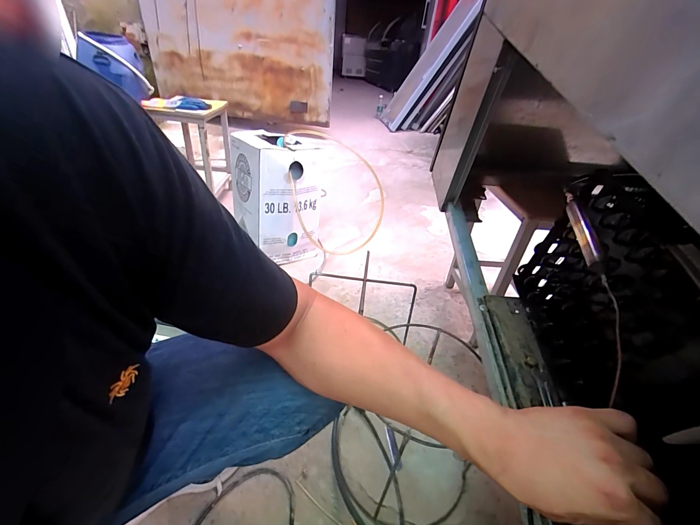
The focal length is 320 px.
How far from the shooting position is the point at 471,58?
1.237 metres

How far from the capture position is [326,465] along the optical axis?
634 mm

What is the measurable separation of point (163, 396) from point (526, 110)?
877 millimetres

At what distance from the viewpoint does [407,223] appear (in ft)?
5.024

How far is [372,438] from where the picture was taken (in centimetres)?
68.7

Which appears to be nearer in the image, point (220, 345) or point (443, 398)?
point (443, 398)

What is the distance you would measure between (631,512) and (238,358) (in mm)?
383

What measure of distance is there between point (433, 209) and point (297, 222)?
2.747 feet

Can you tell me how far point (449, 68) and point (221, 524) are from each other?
9.388ft

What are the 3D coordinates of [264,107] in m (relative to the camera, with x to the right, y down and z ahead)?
(-0.623, -1.132, 2.313)

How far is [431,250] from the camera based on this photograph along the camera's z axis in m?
1.338

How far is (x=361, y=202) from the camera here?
172.2 centimetres

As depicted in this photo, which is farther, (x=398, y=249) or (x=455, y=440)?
(x=398, y=249)

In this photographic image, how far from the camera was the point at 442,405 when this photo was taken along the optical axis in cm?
29.4

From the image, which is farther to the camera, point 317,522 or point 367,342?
point 317,522

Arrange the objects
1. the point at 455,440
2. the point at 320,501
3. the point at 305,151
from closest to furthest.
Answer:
the point at 455,440 → the point at 320,501 → the point at 305,151

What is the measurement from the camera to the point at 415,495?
0.607 metres

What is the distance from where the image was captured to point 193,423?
0.370 metres

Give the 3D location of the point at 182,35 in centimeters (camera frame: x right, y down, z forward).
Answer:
(-109.1, -147.9, 206.5)

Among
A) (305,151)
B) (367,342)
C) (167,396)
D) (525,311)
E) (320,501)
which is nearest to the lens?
(367,342)

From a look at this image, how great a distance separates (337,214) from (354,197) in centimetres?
24.0

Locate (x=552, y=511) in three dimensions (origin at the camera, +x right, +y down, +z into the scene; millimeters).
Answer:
(158, 194, 247)

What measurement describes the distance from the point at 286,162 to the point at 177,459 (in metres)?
0.826
